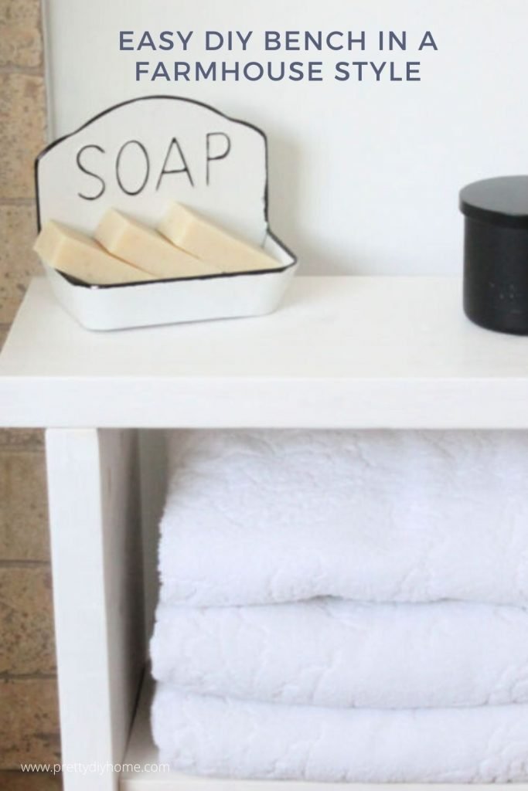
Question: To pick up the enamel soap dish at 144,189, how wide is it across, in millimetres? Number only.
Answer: 162

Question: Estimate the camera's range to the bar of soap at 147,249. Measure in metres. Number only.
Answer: 1.274

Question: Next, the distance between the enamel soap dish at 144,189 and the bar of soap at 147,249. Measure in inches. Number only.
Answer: 2.8

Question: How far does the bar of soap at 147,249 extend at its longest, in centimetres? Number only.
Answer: 7.8

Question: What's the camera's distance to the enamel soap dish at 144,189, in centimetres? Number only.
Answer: 133.1

